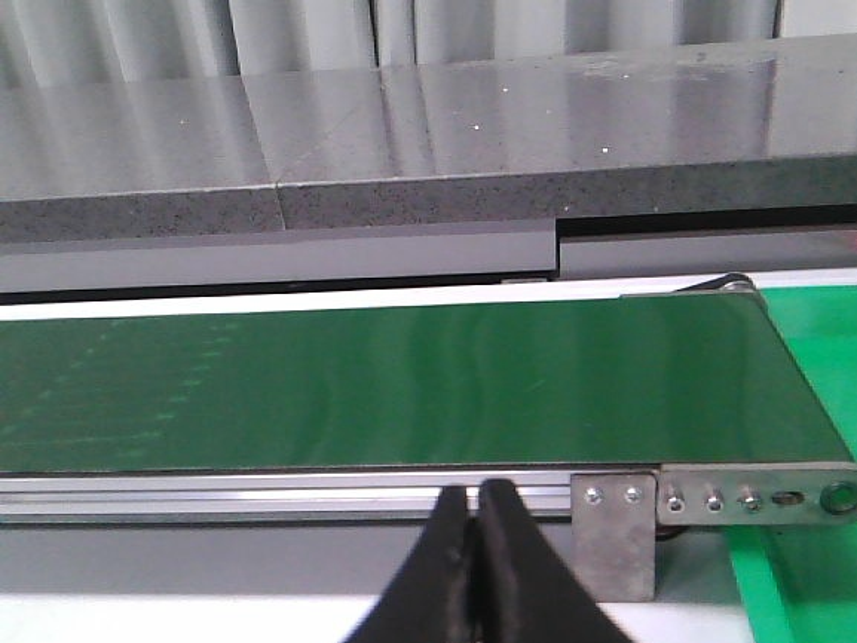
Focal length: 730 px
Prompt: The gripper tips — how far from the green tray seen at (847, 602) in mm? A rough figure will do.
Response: 253

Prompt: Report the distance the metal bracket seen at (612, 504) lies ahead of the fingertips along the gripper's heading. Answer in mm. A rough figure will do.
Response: 153

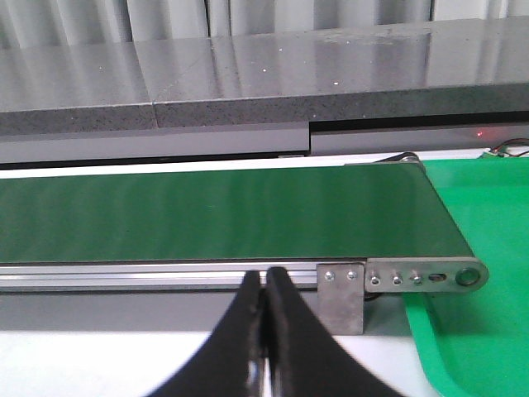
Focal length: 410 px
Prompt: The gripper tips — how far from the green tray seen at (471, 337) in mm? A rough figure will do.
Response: 252

